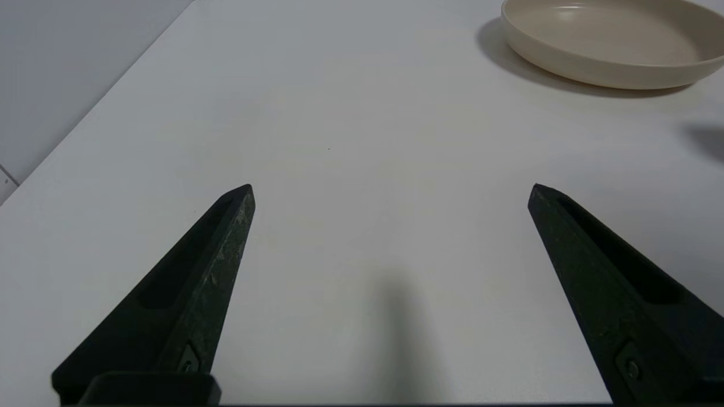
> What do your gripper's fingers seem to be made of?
Dark plastic or metal
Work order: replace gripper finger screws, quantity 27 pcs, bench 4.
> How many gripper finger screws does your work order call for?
The work order calls for 27 pcs.
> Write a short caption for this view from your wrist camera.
Open gripper above a white table
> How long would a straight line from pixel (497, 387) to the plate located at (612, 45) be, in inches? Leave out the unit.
17.4
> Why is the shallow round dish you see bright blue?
The dish isn't bright blue; it's a pale beige.
